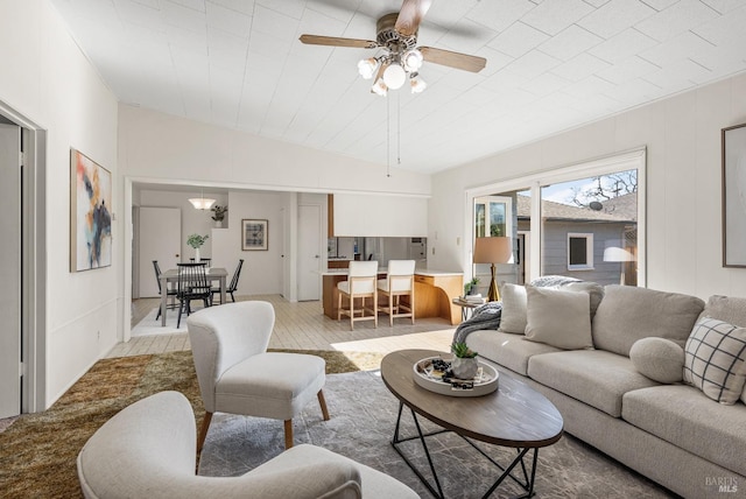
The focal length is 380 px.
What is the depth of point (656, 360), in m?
2.125
